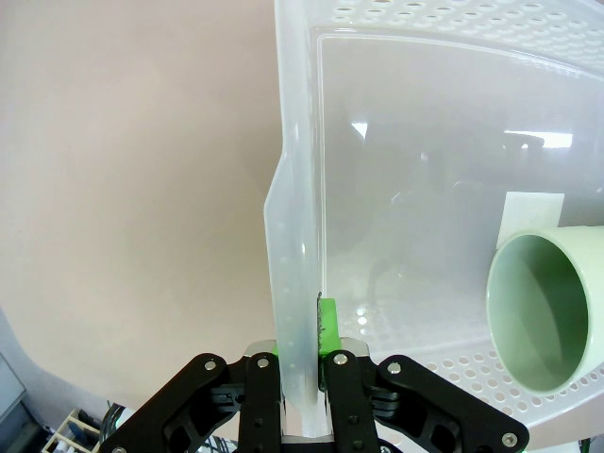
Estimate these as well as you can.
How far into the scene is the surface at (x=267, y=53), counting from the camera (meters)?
approx. 0.191 meters
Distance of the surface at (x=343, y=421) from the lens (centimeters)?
approx. 8.2 centimeters
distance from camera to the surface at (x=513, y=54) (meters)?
approx. 0.154 meters
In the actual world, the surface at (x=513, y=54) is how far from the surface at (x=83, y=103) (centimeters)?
approx. 31.2 centimeters
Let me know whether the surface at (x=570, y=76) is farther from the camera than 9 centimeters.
yes
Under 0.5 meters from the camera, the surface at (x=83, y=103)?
yes
